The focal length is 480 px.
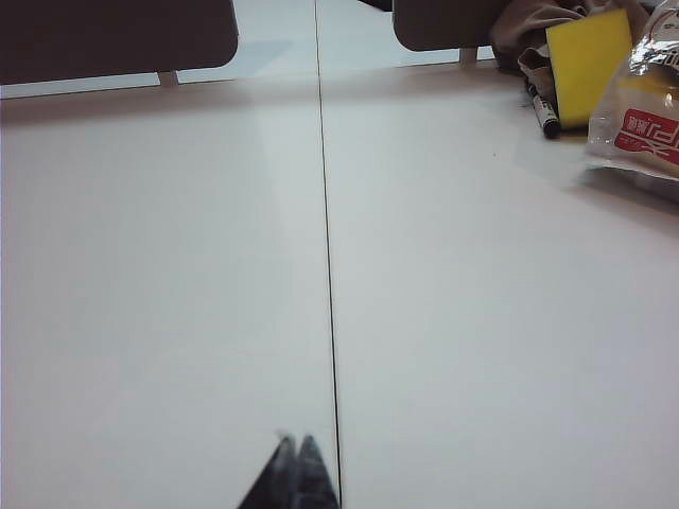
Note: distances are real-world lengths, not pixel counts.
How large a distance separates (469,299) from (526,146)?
0.223 metres

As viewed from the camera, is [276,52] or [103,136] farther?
[276,52]

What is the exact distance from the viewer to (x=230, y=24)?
602 millimetres

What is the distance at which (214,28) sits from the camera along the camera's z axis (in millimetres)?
597

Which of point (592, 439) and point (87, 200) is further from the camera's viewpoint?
point (87, 200)

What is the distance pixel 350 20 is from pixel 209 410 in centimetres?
84.1

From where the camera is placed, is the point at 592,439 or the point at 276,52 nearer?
the point at 592,439

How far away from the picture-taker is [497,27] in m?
0.604

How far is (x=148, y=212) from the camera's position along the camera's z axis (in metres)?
0.393

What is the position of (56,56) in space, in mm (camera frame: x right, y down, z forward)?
(-361, -246, 605)

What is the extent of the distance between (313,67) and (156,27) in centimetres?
20.7

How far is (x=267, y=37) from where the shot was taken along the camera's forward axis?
83.4cm

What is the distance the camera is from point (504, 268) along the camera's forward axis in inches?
12.27

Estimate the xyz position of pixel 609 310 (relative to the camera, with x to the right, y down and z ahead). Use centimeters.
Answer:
(15.0, 3.3, 27.7)

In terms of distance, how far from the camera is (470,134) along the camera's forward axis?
47.7 centimetres

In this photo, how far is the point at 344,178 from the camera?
1.378 feet

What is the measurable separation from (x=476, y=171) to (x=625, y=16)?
0.216m

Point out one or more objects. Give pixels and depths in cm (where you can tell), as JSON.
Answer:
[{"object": "yellow sponge", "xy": [586, 63], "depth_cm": 45.6}, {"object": "crinkly clear plastic bag", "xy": [642, 111]}]
